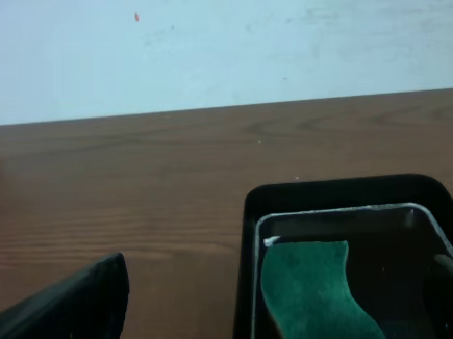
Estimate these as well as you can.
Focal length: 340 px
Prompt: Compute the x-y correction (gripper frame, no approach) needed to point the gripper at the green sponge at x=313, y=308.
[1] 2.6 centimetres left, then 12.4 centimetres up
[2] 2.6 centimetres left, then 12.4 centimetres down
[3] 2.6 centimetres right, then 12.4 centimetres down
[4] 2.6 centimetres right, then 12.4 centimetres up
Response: 3

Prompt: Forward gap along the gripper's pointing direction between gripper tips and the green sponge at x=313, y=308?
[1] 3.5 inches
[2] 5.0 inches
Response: 1

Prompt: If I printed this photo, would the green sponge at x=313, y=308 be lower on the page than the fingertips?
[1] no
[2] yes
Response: 2

